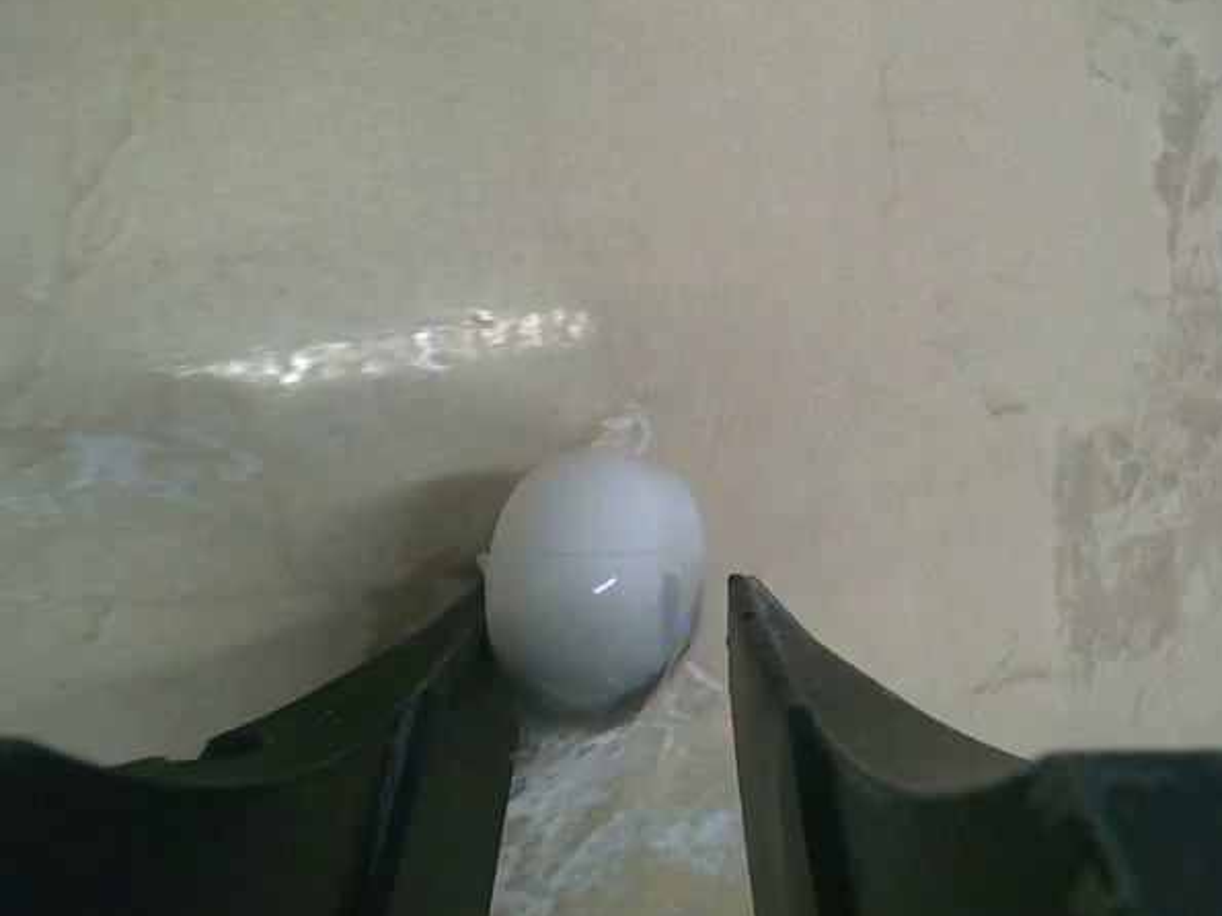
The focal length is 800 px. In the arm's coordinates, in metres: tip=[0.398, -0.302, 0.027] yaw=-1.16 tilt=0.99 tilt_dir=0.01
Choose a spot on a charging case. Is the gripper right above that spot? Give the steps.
Charging case: at (596, 596)
Where the gripper would land: (626, 586)
Gap right in the image ≈ -0.017 m
Gap up in the image ≈ 0.001 m
Image right, in the arm's axes = (cos(yaw), sin(yaw)) = (cos(-1.16), sin(-1.16)) = (0.399, -0.917)
Image up, in the arm's axes = (-sin(yaw), cos(yaw)) = (0.917, 0.399)
Move = gap right × image right + gap up × image up = -0.017 × (0.399, -0.917) + 0.001 × (0.917, 0.399) = (-0.006, 0.016) m
New position = tip + move = (0.398, -0.302) + (-0.006, 0.016) = (0.392, -0.286) m
Distance to move = √((-0.006)² + 0.016²) = 0.017 m
Lined up (within 0.02 m)? 0.017 < 0.02, so yes
